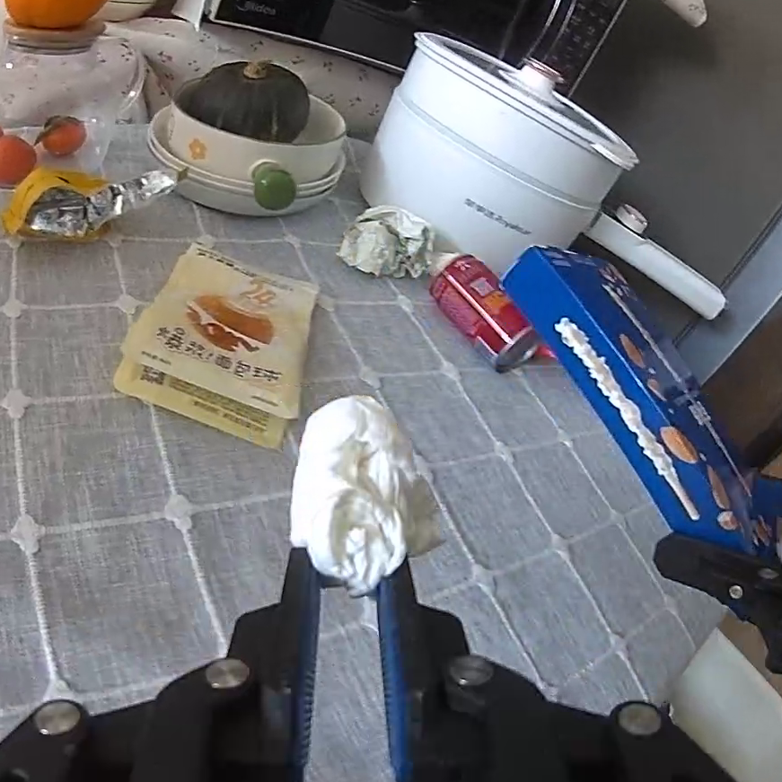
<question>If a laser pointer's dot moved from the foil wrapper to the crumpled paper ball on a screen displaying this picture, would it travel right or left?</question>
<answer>Right</answer>
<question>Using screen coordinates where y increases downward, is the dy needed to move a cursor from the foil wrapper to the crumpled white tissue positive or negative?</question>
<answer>Positive</answer>
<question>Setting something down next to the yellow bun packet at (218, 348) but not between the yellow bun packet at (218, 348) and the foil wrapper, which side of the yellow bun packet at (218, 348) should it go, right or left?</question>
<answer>Right</answer>
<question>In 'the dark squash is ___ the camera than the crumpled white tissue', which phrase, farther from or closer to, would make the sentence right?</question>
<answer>Farther from</answer>
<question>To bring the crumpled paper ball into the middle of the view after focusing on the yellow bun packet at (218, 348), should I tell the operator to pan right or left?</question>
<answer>Right</answer>
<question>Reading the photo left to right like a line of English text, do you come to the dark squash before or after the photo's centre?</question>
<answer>Before</answer>
